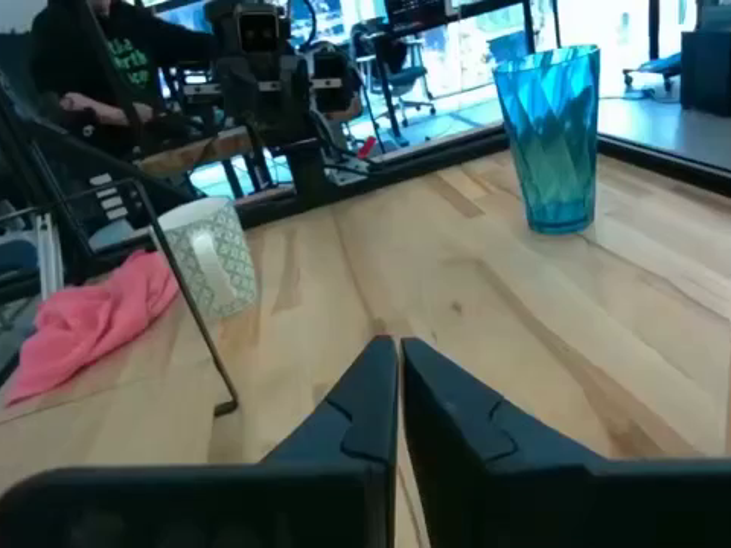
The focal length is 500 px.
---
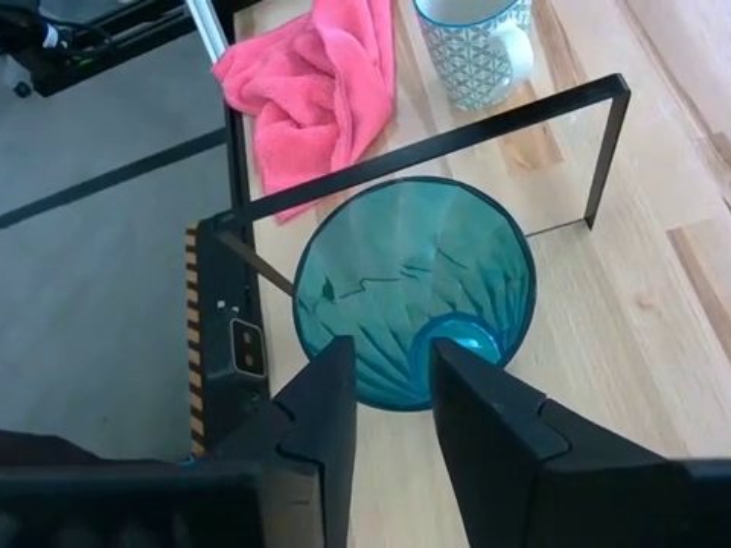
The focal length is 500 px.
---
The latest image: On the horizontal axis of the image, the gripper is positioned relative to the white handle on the left.
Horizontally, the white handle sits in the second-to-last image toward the left.
